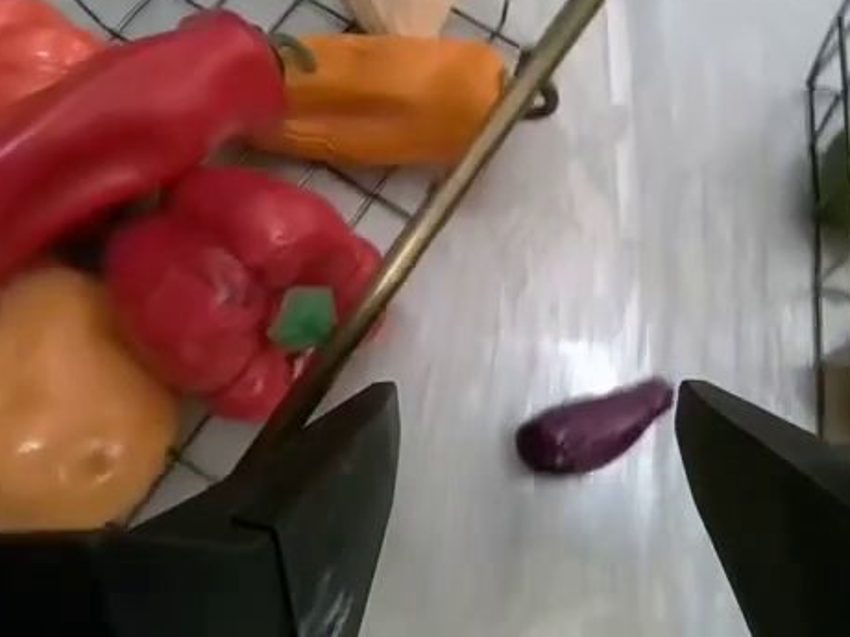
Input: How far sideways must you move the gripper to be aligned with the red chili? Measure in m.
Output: Probably 0.117 metres to the left.
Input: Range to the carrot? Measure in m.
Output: About 0.205 metres.
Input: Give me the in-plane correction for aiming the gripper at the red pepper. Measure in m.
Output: 0.077 metres to the left and 0.003 metres up in the tool frame.
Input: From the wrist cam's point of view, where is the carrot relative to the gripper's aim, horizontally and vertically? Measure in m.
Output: Go 0.043 metres to the left and 0.051 metres up.
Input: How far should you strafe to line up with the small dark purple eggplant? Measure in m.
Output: About 0.026 metres to the right, I think.
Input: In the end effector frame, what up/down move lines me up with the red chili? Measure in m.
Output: Just 0.040 metres up.
